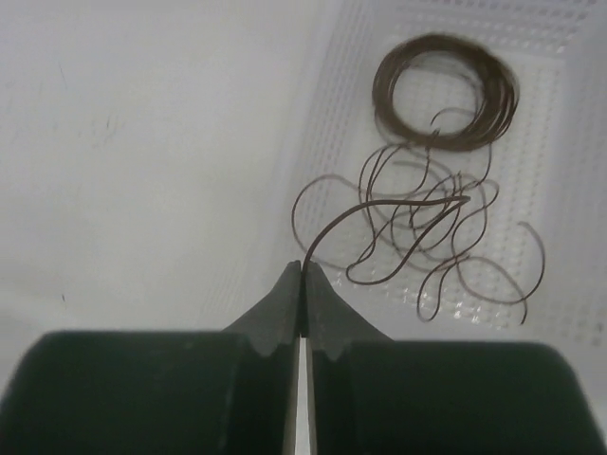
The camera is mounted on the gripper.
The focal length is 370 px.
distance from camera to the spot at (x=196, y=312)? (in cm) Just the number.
37.7
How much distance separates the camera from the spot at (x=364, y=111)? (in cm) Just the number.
37.5
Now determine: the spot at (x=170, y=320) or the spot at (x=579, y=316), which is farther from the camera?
spot at (x=170, y=320)
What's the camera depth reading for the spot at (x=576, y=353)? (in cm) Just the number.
26.6
